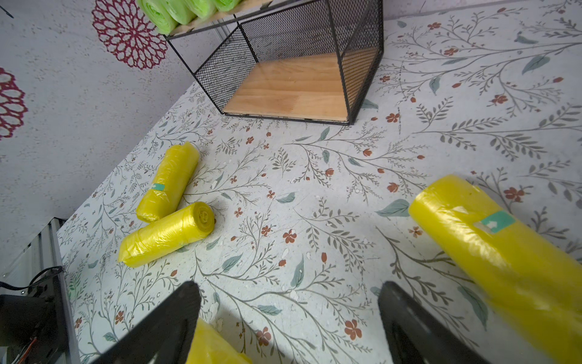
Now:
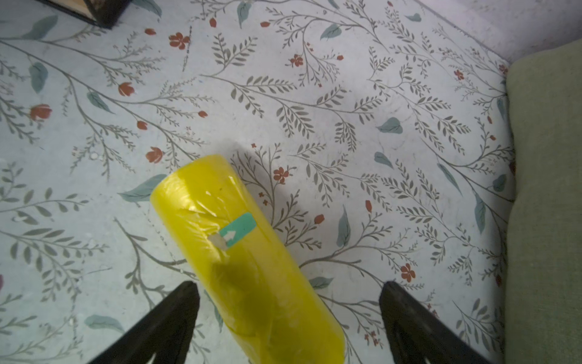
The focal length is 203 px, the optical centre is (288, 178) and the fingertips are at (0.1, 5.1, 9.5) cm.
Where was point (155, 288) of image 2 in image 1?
[413, 277]
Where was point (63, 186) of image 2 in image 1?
[345, 208]
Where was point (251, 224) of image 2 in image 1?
[510, 218]
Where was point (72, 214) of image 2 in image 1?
[352, 223]
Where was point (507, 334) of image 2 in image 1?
out of view
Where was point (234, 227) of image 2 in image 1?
[494, 219]
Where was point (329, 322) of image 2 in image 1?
out of view
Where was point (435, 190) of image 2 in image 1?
out of view
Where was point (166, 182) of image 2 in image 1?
[420, 195]
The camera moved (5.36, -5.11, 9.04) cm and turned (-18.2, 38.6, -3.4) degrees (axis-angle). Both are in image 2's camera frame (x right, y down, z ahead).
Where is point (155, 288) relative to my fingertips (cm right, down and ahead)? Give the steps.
In image 1: (413, 277)
Lens distortion: small
Without the rotation = (413, 277) rotated by (18.2, -38.6, 3.4) degrees = (256, 198)
Disparity in x = 256 − 155 = 101 px
Pixels from centre = 256 − 288 = -32 px
Depth = (focal length × move right − pixels from centre × move ahead) / disparity = (203 × 5.36 − (-32) × 9.04) / 101 = (1088.08 − (-289.28)) / 101 = 1377.36 / 101 = 13.6 cm
Right of the camera ≈ -8.9 cm
Down from the camera ≈ 6.8 cm
From the fingertips = (right, down, depth) − fingertips = (-8.9, 6.8, 13.6) − (0.1, 5.1, 9.5) = (-9.0, 1.7, 4.1) cm
Between the fingers? no
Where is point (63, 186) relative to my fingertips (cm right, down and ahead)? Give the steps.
In image 1: (345, 208)
Lens distortion: small
Without the rotation = (345, 208) rotated by (18.2, -38.6, 3.4) degrees = (201, 139)
Disparity in x = 201 − 63 = 138 px
Pixels from centre = 201 − 288 = -87 px
Depth = (focal length × move right − pixels from centre × move ahead) / disparity = (203 × 5.36 − (-87) × 9.04) / 138 = (1088.08 − (-786.48)) / 138 = 1874.56 / 138 = 13.6 cm
Right of the camera = (x − centre x) × depth / focal length = (63 − 288) × 13.6 / 203 = -15.1 cm
Down from the camera = (y − centre y) × depth / focal length = (186 − 178) × 13.6 / 203 = 0.5 cm
From the fingertips = (right, down, depth) − fingertips = (-15.1, 0.5, 13.6) − (0.1, 5.1, 9.5) = (-15.2, -4.6, 4.1) cm
Between the fingers? no
